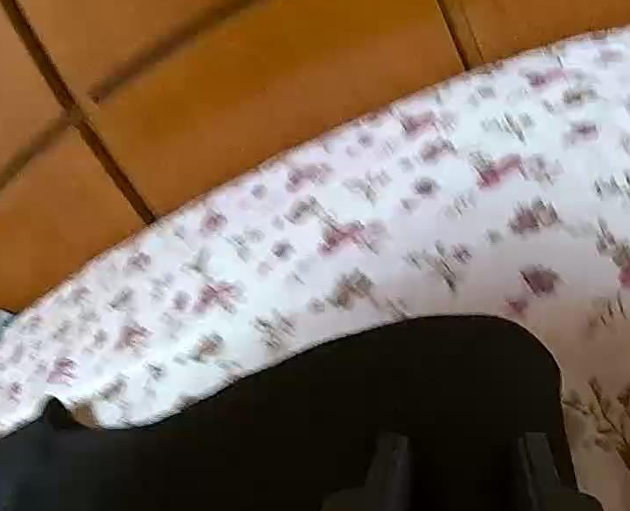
Camera distance of the spot at [205, 127]? (Unit: centimetres) Answer: 53.1 cm.
how far between the spot at [7, 378] and the spot at [571, 130]
(Unit: centimetres) Answer: 56.7 cm.
Depth to the spot at [425, 20], please. (Unit: centimetres) Answer: 43.6 cm.
